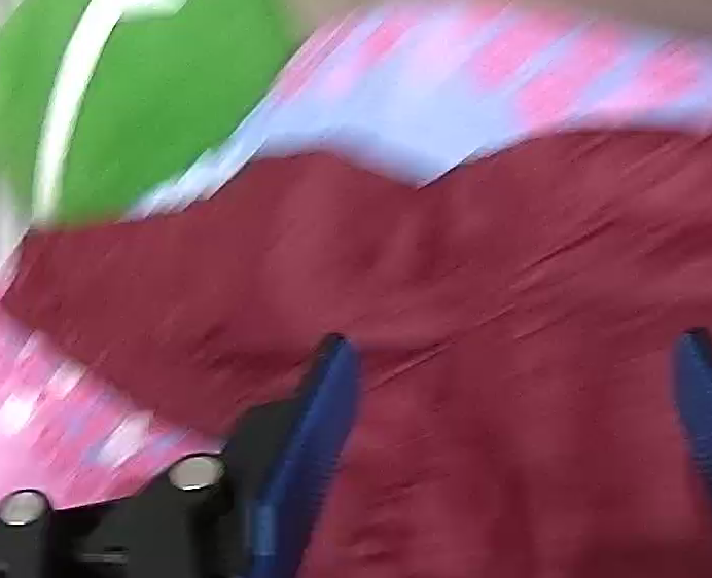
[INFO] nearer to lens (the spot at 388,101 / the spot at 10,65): the spot at 388,101
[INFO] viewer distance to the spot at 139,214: 51.2 centimetres
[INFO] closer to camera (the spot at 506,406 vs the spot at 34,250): the spot at 506,406
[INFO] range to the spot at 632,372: 22.3 centimetres
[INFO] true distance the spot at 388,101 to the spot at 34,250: 39.0 centimetres
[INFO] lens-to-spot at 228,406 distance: 35.0 centimetres
